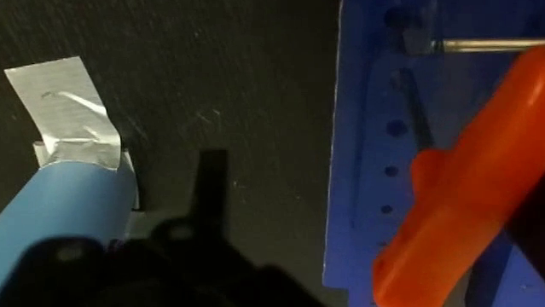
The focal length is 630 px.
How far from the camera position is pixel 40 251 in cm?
10.9

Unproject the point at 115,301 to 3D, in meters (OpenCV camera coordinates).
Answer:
(-0.028, 0.026, 0.111)

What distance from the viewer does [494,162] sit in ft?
0.479

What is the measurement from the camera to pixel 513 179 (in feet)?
0.482

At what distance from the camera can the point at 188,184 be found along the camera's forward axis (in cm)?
35.6

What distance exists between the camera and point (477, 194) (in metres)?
0.151

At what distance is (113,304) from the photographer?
111 millimetres

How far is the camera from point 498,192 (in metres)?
0.149

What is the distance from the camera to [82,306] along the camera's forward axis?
10.0 centimetres

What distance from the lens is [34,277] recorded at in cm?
10.3
